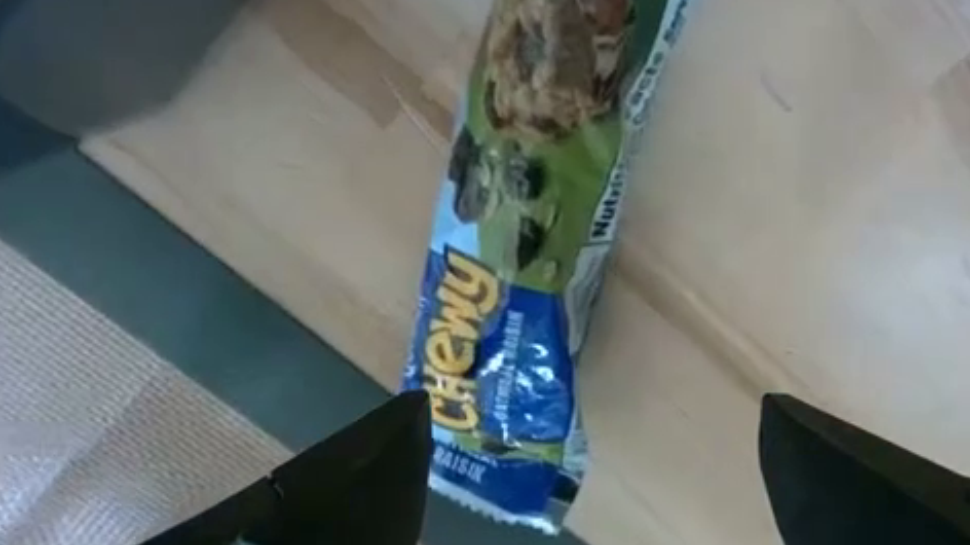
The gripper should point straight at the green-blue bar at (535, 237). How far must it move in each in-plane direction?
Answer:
Left: 1.0 cm, then up: 3.0 cm
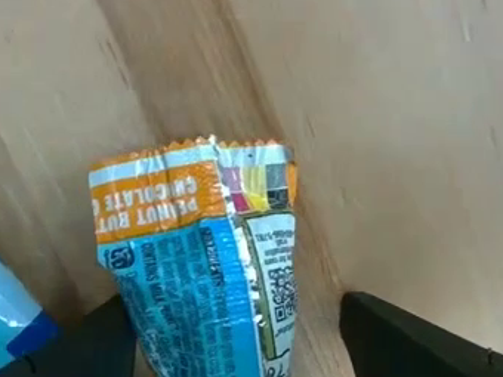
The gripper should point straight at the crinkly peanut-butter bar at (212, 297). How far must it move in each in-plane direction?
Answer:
Left: 1.0 cm, then up: 1.5 cm
